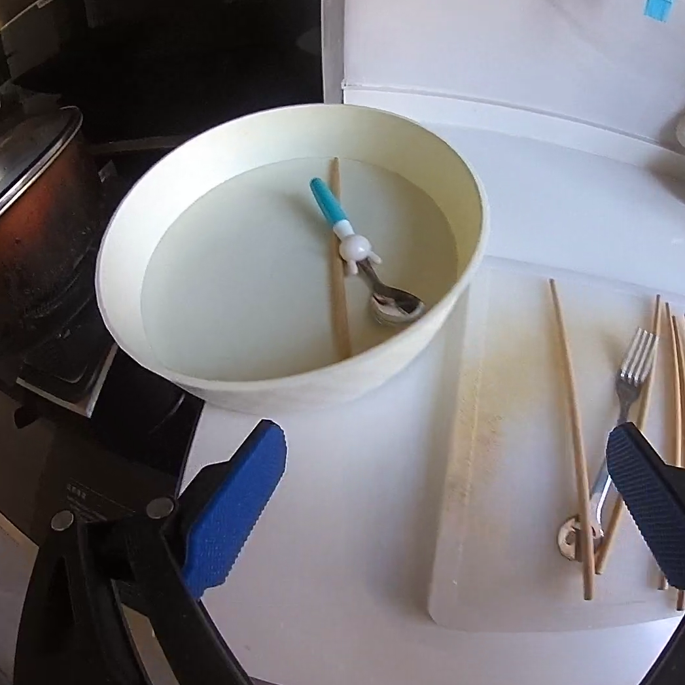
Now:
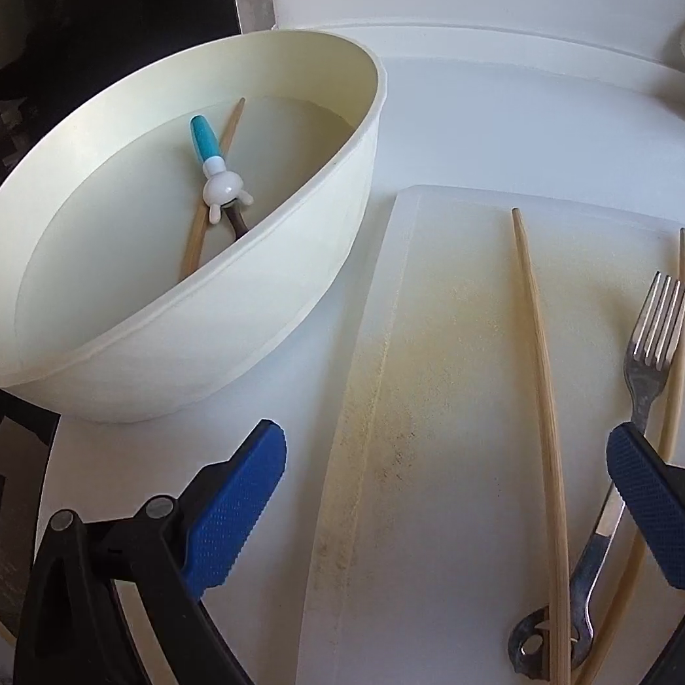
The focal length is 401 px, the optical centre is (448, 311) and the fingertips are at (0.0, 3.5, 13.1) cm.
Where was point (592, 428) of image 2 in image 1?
[596, 417]
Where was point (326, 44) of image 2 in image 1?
[422, 137]
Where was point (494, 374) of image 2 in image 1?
[543, 387]
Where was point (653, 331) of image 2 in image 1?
[634, 363]
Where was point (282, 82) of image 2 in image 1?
[374, 152]
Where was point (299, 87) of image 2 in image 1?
[390, 161]
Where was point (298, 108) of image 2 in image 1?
[389, 178]
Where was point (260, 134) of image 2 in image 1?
[362, 196]
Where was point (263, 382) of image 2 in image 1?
[392, 390]
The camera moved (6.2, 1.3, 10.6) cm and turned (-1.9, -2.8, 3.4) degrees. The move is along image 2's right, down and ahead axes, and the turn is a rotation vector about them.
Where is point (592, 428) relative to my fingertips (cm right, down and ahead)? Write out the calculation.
In image 1: (596, 417)
Lens distortion: too large to triangulate
Depth ~ 14.4 cm
Right of the camera ~ 5.6 cm
Down from the camera ~ 4.5 cm
Offset = (right, down, depth) - fingertips = (5.6, 4.5, 14.4) - (0.0, 3.5, 13.1) = (5.6, 1.0, 1.3) cm
Between the fingers? no
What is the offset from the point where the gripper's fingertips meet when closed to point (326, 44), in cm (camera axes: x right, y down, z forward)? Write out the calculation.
In image 1: (422, 137)
Lens distortion: too large to triangulate
Depth ~ 20.7 cm
Right of the camera ~ -7.8 cm
Down from the camera ~ -17.1 cm
Offset = (right, down, depth) - fingertips = (-7.8, -17.1, 20.7) - (0.0, 3.5, 13.1) = (-7.8, -20.6, 7.6) cm
Between the fingers? no
